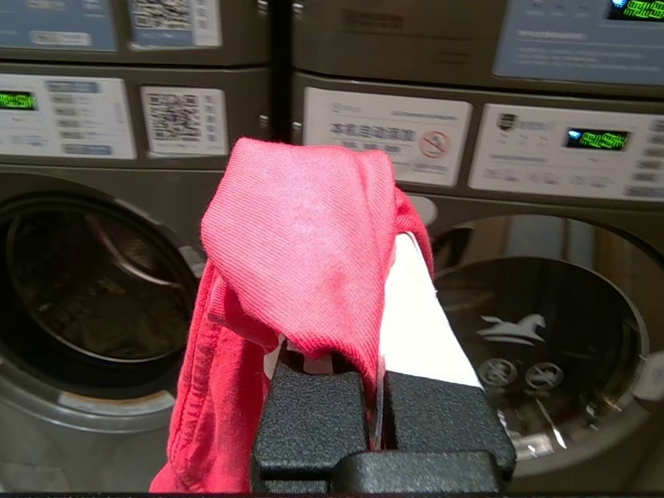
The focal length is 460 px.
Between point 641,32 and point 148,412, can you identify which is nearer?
point 641,32

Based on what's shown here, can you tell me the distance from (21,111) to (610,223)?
748 mm

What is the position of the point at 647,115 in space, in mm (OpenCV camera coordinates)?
(345, -147, 513)

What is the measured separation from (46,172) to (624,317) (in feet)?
2.71

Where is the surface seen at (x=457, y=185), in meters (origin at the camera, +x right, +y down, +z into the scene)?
(0.153, -0.078, 0.571)

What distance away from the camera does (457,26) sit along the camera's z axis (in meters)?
0.48

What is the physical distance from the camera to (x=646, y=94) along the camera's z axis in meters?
0.50

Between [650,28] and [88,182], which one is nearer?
[650,28]

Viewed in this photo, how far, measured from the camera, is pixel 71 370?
0.92 meters

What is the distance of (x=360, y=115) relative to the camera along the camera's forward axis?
0.54 m

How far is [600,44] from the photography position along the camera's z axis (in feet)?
1.58

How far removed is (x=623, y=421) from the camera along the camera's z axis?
0.76m

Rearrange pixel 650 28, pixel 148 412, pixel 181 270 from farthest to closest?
1. pixel 148 412
2. pixel 181 270
3. pixel 650 28

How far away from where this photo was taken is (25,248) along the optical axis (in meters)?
0.89

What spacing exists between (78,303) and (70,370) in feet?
0.69

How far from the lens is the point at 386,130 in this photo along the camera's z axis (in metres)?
0.55

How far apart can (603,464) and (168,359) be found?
848 millimetres

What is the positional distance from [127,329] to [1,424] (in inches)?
11.88

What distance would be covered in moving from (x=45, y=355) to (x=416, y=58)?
0.88m

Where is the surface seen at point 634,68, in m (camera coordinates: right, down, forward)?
(0.317, -0.189, 0.490)

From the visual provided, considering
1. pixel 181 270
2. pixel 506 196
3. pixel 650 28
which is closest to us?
pixel 650 28

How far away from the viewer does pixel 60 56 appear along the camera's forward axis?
52.5 cm

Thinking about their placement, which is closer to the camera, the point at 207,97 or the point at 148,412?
the point at 207,97
